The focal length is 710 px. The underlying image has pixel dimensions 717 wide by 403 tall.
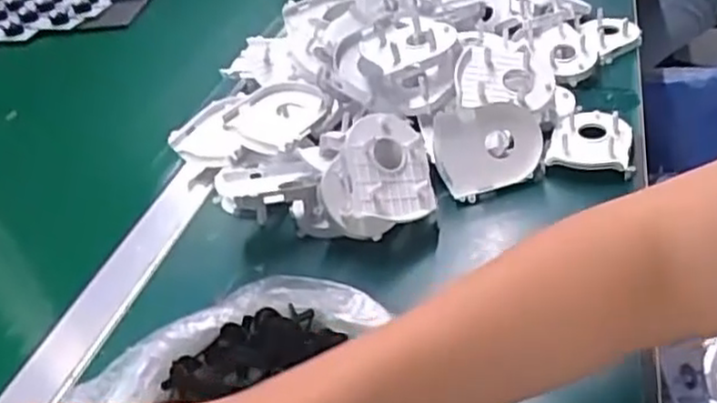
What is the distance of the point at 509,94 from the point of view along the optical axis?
0.568m

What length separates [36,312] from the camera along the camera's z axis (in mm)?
1077

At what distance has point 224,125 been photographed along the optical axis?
1.988ft

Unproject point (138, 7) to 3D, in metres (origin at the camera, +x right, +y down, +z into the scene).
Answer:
(-0.263, -0.241, 0.924)

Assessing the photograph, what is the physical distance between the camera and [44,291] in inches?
42.18

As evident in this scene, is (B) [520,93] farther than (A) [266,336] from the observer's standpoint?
Yes

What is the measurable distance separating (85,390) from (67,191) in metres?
0.637

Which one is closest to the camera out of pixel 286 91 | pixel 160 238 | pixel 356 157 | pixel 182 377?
pixel 182 377

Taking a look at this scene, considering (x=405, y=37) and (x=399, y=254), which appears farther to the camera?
(x=405, y=37)

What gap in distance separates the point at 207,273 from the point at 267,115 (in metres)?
0.153

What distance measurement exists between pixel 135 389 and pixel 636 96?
0.446 meters

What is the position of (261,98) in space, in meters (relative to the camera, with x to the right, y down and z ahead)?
(-0.078, -0.088, 0.623)

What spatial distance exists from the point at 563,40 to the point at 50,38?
1.946ft

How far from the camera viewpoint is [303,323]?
0.449m

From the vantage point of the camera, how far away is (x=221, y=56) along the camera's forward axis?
3.073 ft

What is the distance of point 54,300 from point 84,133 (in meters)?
0.253

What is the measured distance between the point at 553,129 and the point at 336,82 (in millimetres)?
185

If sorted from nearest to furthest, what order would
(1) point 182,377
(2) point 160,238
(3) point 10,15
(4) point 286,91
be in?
1. (1) point 182,377
2. (2) point 160,238
3. (4) point 286,91
4. (3) point 10,15

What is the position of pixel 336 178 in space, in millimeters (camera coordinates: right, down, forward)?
(-13, -17, 511)

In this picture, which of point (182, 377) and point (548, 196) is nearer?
point (182, 377)

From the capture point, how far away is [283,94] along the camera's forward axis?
2.056 feet

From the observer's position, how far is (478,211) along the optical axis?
20.99 inches

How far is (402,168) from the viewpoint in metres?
0.515
